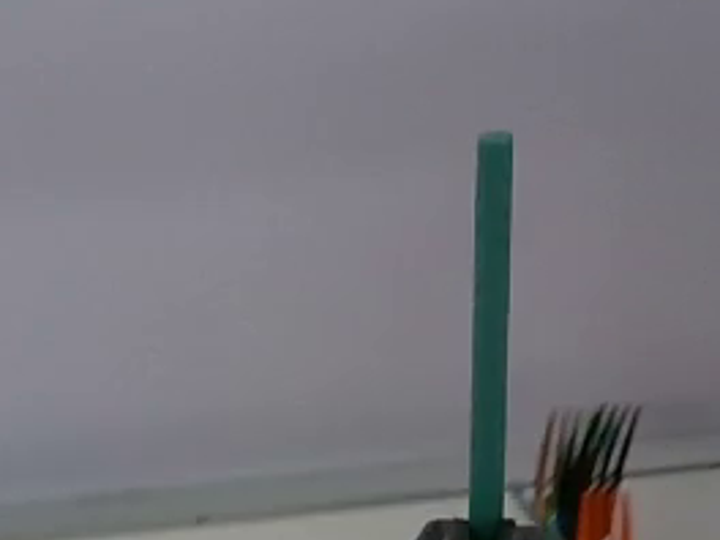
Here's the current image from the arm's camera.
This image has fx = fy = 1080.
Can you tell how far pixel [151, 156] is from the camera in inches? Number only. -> 18.0
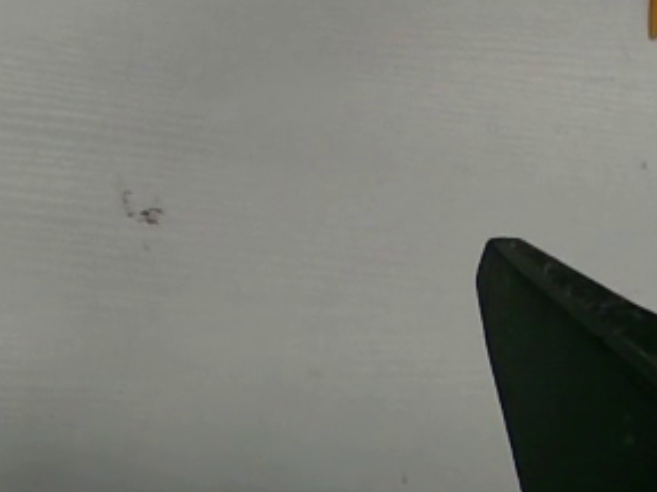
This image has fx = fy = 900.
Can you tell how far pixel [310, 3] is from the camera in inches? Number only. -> 12.7
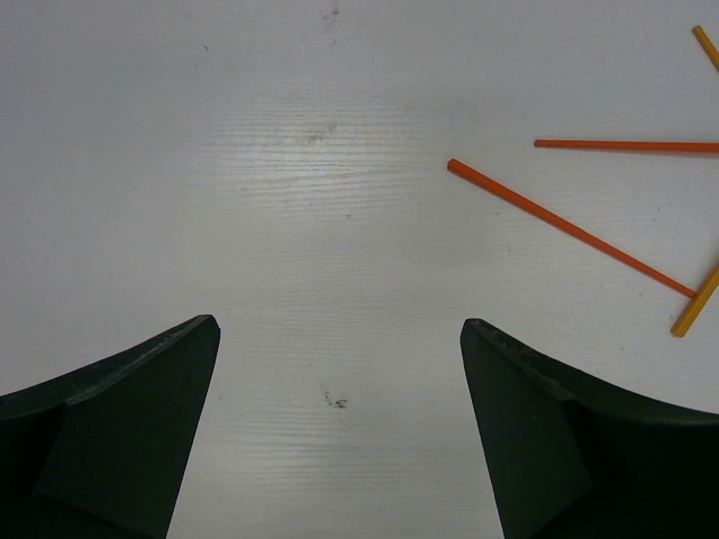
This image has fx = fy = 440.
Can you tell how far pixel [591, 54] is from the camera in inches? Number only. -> 11.7
